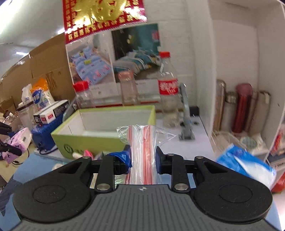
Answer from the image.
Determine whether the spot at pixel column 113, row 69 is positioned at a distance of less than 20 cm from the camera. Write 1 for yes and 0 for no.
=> 0
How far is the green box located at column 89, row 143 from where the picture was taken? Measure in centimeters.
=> 29.1 cm, roughly.
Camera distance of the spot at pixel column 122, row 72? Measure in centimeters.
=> Around 39.1 cm.
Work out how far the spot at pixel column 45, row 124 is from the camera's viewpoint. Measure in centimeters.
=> Its depth is about 40.7 cm.
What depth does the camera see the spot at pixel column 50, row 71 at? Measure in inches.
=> The depth is 20.7 in.
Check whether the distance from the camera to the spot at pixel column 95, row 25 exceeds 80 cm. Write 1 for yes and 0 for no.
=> 0
